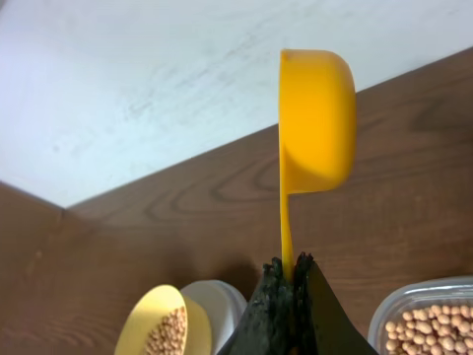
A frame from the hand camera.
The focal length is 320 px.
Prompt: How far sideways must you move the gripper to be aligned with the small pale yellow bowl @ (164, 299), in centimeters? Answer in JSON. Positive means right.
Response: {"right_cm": -13.6}

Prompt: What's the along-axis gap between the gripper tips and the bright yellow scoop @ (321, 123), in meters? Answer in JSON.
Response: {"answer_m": 0.039}

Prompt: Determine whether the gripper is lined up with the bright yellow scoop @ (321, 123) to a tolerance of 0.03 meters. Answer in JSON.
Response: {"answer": false}

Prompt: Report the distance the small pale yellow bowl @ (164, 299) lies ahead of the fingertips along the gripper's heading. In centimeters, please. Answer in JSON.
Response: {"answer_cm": 19.9}

